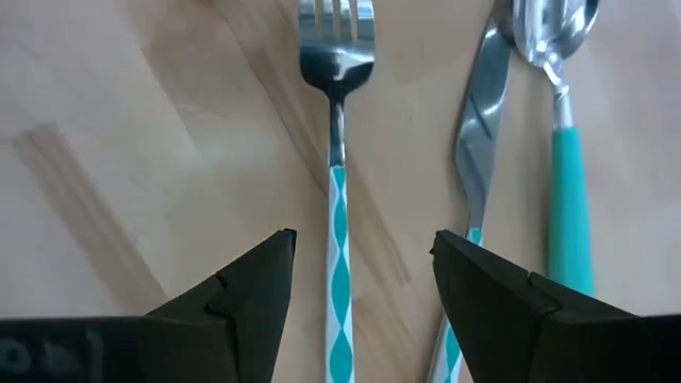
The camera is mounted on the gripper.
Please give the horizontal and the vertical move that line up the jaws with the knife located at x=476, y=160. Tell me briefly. Correction is 5.4 centimeters to the right and 1.1 centimeters up.
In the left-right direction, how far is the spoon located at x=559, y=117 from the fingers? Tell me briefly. Looks like 9.3 centimeters to the right.
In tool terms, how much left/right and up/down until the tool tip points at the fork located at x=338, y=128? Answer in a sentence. Move the gripper 1.0 centimeters to the left and 2.8 centimeters up.
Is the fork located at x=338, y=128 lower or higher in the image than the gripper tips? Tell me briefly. The fork located at x=338, y=128 is higher in the image.
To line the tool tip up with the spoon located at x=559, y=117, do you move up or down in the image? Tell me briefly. The gripper should go up.
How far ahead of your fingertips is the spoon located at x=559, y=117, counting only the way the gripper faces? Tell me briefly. 6.7 centimeters in the pointing direction.
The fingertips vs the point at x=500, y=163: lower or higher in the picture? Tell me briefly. The fingertips are lower in the picture.
